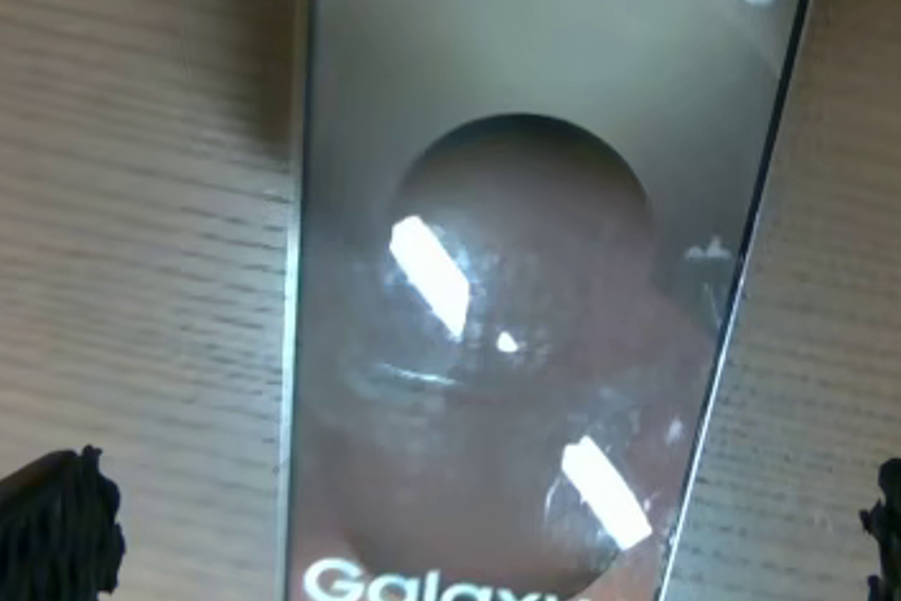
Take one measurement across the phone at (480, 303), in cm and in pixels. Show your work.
Real span ≈ 7.6 cm
Opposite edges: (295, 280), (727, 334)
Span in the image = √((727 − 295)² + (334 − 280)²) = 435 px
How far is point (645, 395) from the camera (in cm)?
14.9
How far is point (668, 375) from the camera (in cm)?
14.8
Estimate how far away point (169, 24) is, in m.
0.136
